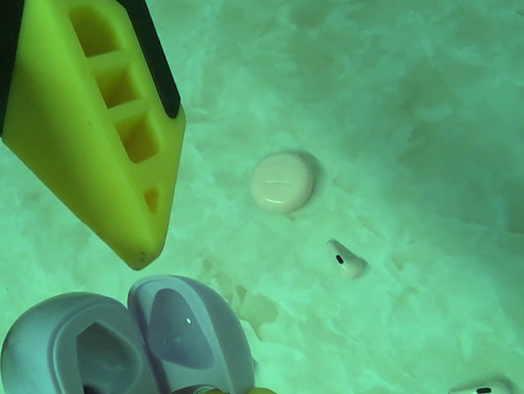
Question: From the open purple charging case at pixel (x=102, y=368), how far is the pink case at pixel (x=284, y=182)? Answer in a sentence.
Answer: It comes to 9.6 inches.

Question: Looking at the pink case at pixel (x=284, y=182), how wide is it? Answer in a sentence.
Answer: It's about 1.9 inches across.

